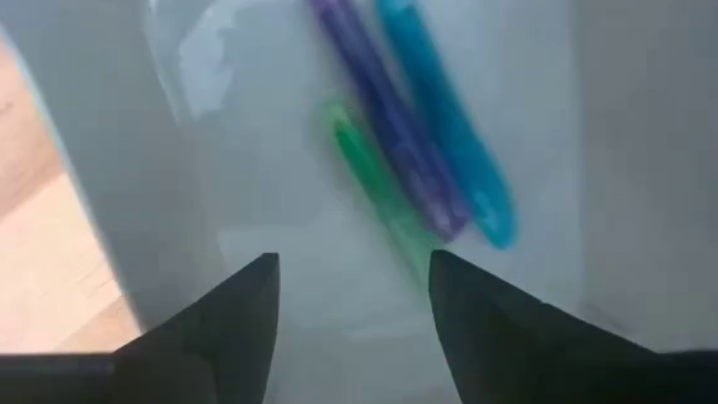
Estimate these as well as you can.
- the purple marker at pixel (385,107) offset from fingertips: Right by 0.009m / up by 0.039m / forward by 0.026m
